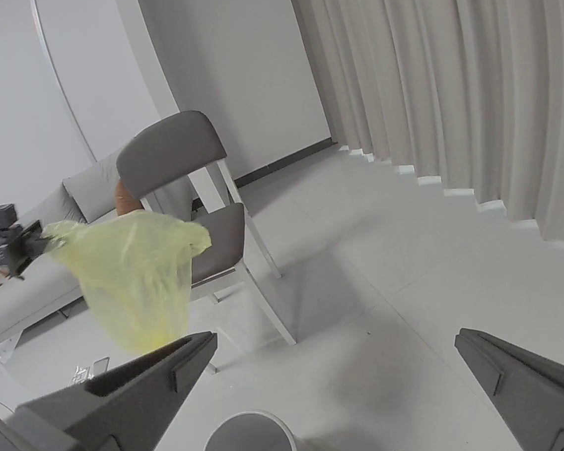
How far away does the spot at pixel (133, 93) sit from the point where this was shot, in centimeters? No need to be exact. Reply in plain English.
Along the camera's viewing axis, the spot at pixel (133, 93) is 180 centimeters out.
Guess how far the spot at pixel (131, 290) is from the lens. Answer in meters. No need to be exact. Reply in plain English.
The distance from the camera to the spot at pixel (131, 290) is 0.40 meters.
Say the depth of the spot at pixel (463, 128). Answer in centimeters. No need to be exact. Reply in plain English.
From the lens, the spot at pixel (463, 128) is about 94 centimeters away.
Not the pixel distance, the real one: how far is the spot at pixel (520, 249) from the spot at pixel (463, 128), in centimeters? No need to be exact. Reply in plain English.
A straight line from the spot at pixel (520, 249) to the spot at pixel (463, 128) would be 60 centimeters long.
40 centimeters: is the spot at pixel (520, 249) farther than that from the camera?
yes
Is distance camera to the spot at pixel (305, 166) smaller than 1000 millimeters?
no
